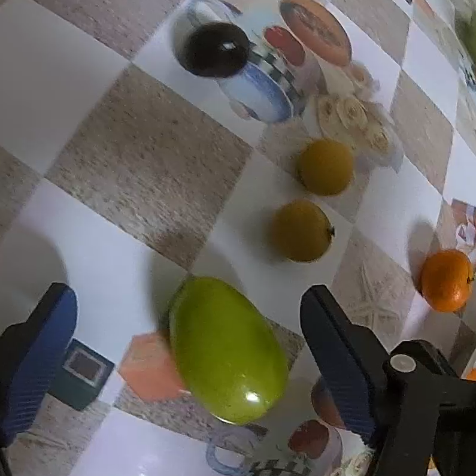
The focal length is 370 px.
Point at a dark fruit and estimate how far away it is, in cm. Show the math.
Pixel: (217, 49)
Endpoints: (181, 49), (249, 49)
Size in pixels = 249 - 181 = 68 px
Real size ~ 2.8 cm
Distance = focal length * real size / size in pixels = 370 * 2.8 / 68 = 15.2 cm
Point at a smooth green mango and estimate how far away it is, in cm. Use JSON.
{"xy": [227, 354], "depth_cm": 10.9}
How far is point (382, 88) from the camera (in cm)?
19.9
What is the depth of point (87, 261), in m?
0.130
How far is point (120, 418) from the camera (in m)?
0.121
